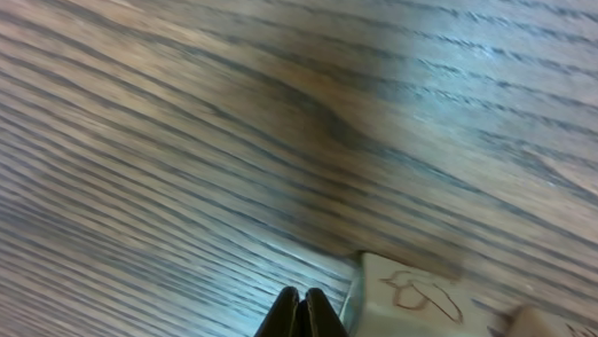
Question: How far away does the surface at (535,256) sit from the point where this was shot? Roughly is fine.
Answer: 0.10 m.

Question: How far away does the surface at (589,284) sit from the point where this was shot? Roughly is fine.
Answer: 0.10 m.

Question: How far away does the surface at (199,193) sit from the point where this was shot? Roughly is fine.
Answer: 0.11 m.

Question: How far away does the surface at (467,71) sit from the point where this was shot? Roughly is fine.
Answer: 0.10 m.

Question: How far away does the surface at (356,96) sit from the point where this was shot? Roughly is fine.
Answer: 0.10 m.

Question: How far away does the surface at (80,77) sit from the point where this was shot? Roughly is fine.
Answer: 0.11 m.

